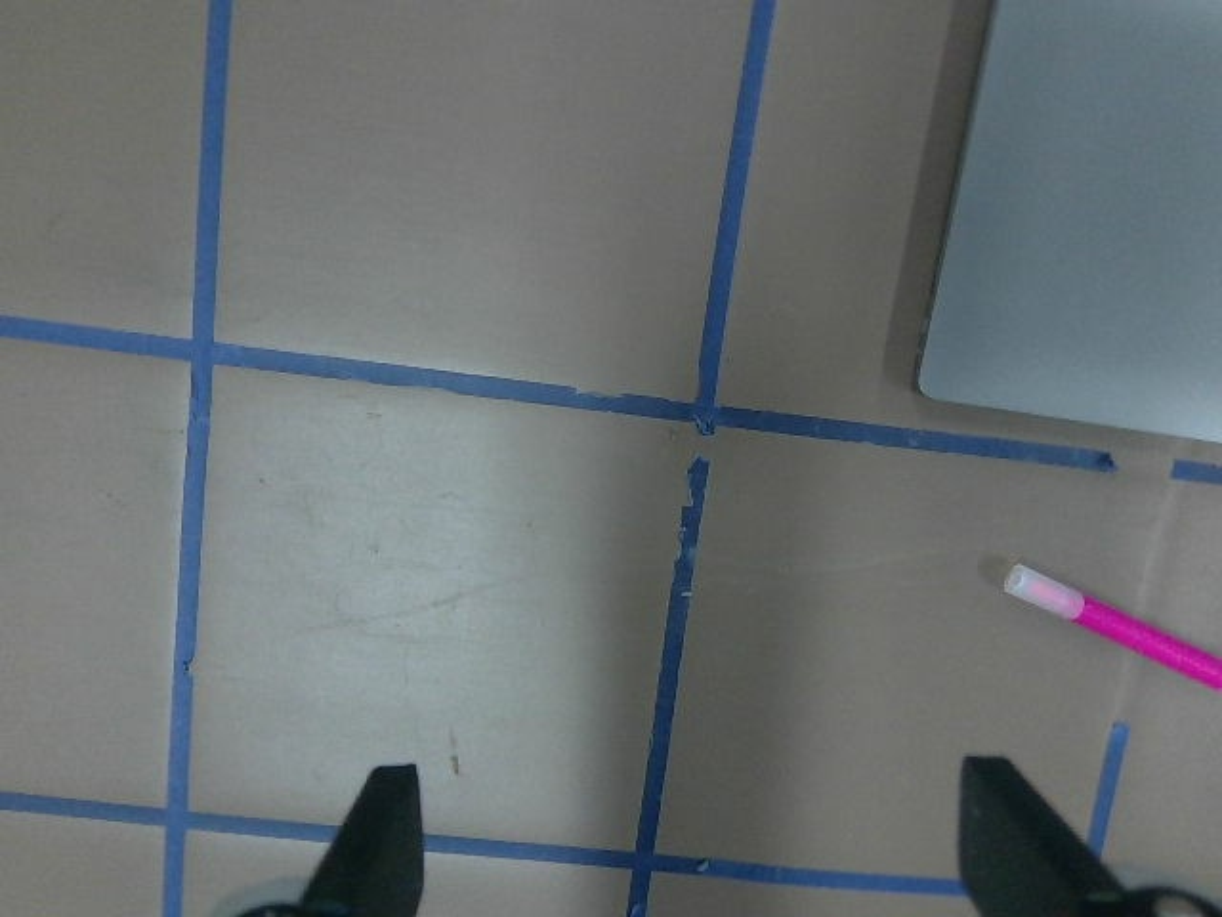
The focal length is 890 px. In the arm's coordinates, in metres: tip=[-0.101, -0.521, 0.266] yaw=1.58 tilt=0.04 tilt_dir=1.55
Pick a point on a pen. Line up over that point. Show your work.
Pen: at (1033, 587)
Spot straight below the gripper: (620, 514)
Offset right in the picture ≈ 0.206 m
Offset up in the picture ≈ -0.041 m
Picture right, in the arm's axes = (cos(yaw), sin(yaw)) = (cos(1.58), sin(1.58)) = (-0.009, 1.000)
Picture up, in the arm's axes = (-sin(yaw), cos(yaw)) = (-1.000, -0.009)
Move = offset right * picture right + offset up * picture up = 0.206 * (-0.009, 1.000) + (-0.041) * (-1.000, -0.009) = (0.039, 0.206) m
Goal = tip + move = (-0.101, -0.521) + (0.039, 0.206) = (-0.062, -0.315) m
Distance to move = sqrt(0.039^2 + 0.206^2) = 0.210 m
Lined up to begin with (within 0.02 m)? 0.210 >= 0.02, so no
